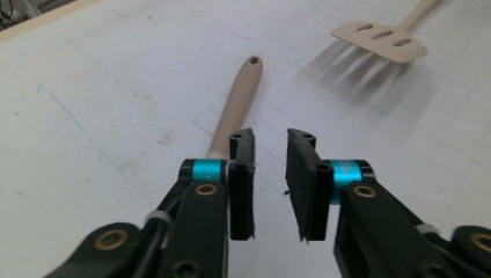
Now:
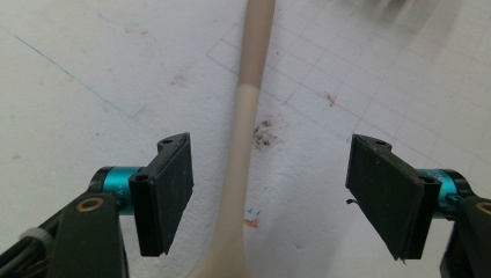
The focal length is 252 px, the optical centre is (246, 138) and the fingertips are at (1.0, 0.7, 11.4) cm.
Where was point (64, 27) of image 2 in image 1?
[87, 88]
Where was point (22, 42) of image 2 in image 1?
[54, 98]
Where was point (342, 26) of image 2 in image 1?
[318, 102]
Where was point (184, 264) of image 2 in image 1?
out of view
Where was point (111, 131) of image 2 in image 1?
[99, 179]
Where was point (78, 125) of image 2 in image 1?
[74, 171]
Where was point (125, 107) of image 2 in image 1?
[116, 159]
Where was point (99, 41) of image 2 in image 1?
[110, 101]
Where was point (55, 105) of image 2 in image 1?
[61, 152]
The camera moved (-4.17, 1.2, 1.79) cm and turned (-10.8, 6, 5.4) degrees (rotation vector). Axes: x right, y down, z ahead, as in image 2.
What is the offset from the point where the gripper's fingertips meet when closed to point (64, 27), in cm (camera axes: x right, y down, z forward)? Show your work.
Same point in image 1: (87, 88)
Lens distortion: small
Without the rotation = (87, 88) rotated by (10.8, -6, -5.4) degrees = (30, 49)
Parallax in x = 30 - 64 = -34 px
Pixels from centre = 30 - 246 = -216 px
Depth = (focal length * move right - pixels from centre * move ahead) / parallax = (252 * (-4.17) - (-216) * 1.79) / (-34) = (-1050.84 - (-386.64)) / (-34) = -664.2 / (-34) = 19.5 cm
Right of the camera: about -14.2 cm
Down from the camera: about -8.7 cm
From the fingertips = (right, down, depth) - fingertips = (-14.2, -8.7, 19.5) - (1.0, 0.7, 11.4) = (-15.2, -9.4, 8.1) cm
Between the fingers? no
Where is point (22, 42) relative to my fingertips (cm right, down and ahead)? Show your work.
Same point in image 1: (54, 98)
Lens distortion: small
Without the rotation = (54, 98) rotated by (10.8, -6, -5.4) degrees = (-8, 63)
Parallax in x = -8 - 22 = -30 px
Pixels from centre = -8 - 246 = -254 px
Depth = (focal length * move right - pixels from centre * move ahead) / parallax = (252 * (-4.17) - (-254) * 1.79) / (-30) = (-1050.84 - (-454.66)) / (-30) = -596.18 / (-30) = 19.9 cm
Right of the camera = (x - centre x) * depth / focal length = (22 - 246) * 19.9 / 252 = -17.7 cm
Down from the camera = (y - centre y) * depth / focal length = (42 - 138) * 19.9 / 252 = -7.6 cm
From the fingertips = (right, down, depth) - fingertips = (-17.7, -7.6, 19.9) - (1.0, 0.7, 11.4) = (-18.7, -8.3, 8.5) cm
Between the fingers? no
